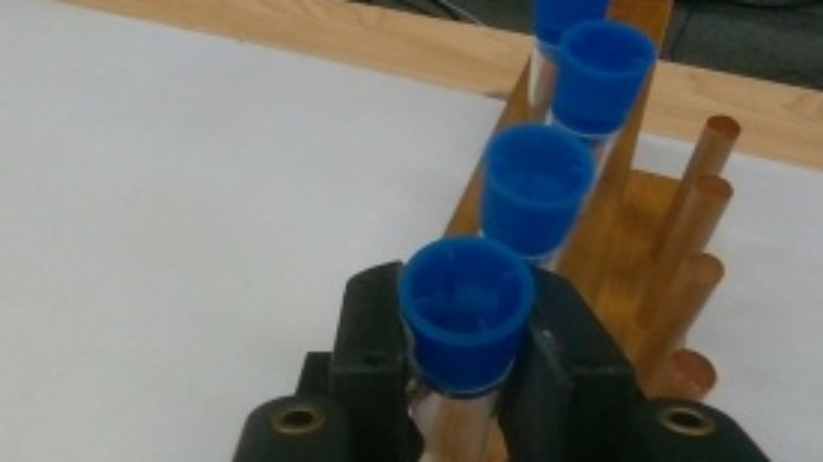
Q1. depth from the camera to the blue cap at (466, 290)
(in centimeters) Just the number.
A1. 8.7

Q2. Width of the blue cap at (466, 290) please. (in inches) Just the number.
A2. 0.6

